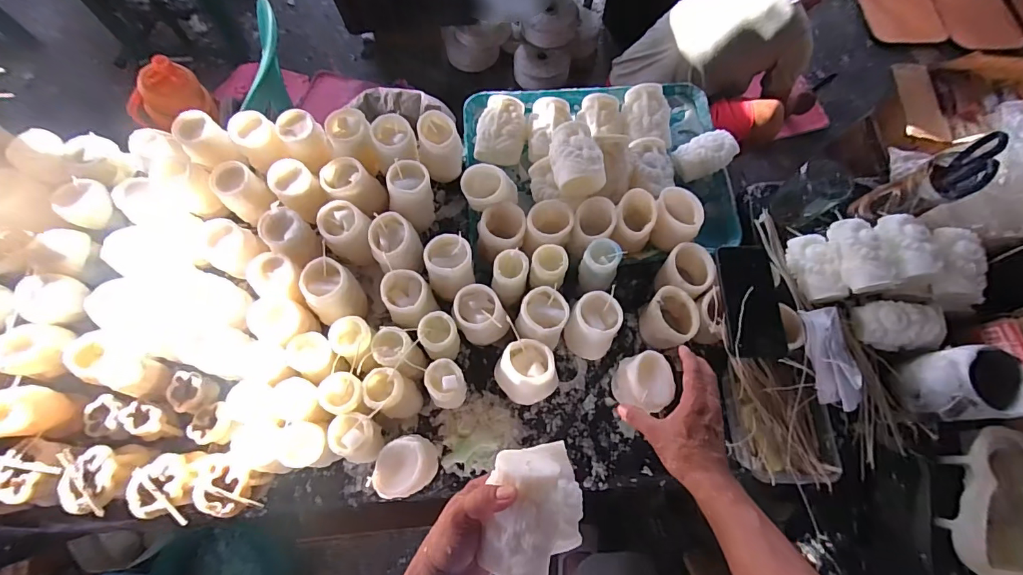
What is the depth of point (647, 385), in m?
0.577
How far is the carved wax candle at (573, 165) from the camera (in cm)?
70.3
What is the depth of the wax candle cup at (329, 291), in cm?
63.8
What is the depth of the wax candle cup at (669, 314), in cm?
65.4
